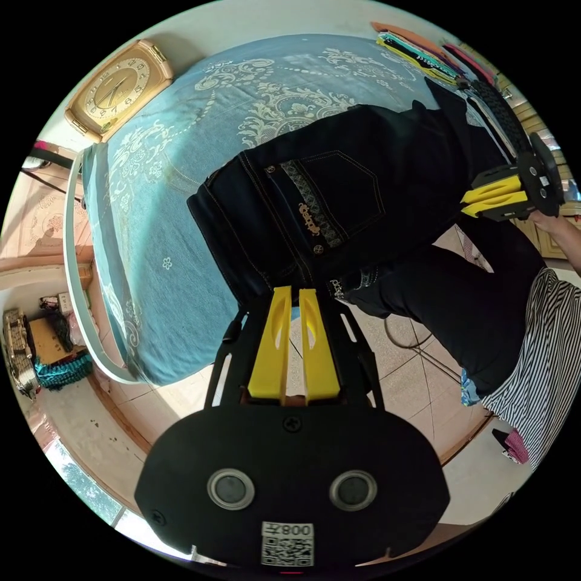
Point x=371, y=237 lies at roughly 26 cm from the camera.
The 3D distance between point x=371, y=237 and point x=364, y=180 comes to 10 cm.
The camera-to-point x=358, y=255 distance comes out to 26 cm.
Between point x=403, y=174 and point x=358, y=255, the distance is 20 cm.
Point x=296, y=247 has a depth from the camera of 25 cm.
